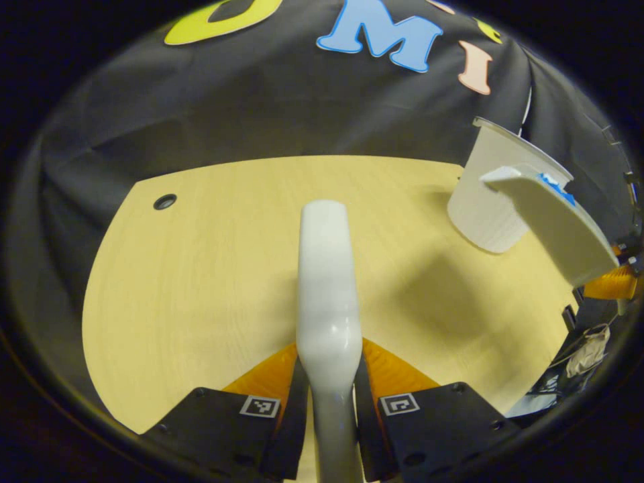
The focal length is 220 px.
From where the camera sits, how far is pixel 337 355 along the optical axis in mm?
96

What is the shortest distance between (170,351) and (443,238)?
428 mm

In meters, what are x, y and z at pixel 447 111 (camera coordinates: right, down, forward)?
(0.365, -0.438, 0.438)

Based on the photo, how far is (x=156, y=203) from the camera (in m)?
0.321

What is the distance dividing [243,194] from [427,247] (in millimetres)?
319

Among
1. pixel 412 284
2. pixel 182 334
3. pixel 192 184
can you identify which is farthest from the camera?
pixel 192 184

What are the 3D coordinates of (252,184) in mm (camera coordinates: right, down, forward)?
(-129, -119, 370)

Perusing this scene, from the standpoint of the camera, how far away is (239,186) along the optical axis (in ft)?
1.201

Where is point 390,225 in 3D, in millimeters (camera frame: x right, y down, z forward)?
(108, -29, 325)

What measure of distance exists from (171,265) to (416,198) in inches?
17.60

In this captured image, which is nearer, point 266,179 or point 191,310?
point 191,310

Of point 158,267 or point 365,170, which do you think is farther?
point 365,170

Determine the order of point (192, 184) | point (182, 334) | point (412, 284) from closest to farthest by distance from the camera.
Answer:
point (182, 334) < point (412, 284) < point (192, 184)

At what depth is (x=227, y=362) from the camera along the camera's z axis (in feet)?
0.544

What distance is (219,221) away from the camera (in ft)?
0.975

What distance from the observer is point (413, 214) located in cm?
35.5

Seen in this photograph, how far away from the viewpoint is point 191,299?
20.7 centimetres

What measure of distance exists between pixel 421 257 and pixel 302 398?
0.270 metres

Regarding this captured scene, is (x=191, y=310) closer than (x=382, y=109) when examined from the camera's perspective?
Yes

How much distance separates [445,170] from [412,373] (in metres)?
0.657

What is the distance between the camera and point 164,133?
317 millimetres

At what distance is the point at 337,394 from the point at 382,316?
0.144 metres

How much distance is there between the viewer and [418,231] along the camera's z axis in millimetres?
325
